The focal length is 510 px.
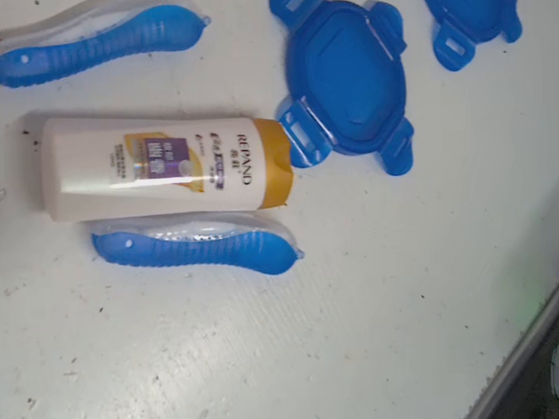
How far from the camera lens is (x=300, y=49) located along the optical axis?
0.298 metres

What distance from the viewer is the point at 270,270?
0.876 feet

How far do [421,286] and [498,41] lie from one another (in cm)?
19.7

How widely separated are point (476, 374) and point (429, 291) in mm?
59

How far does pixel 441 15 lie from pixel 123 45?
0.248m

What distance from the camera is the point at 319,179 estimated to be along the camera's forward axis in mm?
307

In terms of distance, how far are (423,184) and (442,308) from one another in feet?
0.234

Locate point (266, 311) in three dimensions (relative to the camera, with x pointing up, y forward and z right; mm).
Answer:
(-48, 276, -9)

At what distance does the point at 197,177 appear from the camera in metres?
0.225

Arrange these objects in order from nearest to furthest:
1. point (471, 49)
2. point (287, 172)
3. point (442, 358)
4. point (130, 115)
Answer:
point (130, 115) → point (287, 172) → point (442, 358) → point (471, 49)

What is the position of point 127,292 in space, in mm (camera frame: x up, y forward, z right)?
(-36, 227, -69)

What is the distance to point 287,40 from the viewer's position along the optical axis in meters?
0.302

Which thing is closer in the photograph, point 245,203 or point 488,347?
point 245,203

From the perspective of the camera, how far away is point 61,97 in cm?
21.2

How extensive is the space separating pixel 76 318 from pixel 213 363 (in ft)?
0.236

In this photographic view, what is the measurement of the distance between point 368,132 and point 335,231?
6.0 centimetres

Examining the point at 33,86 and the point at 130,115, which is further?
the point at 130,115

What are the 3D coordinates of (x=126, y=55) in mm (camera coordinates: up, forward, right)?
(70, 235, -73)

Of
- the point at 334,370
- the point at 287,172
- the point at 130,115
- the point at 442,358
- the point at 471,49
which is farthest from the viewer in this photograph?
the point at 471,49

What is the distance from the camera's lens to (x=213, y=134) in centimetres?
23.4

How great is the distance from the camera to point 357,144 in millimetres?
319

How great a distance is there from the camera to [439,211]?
0.369 metres
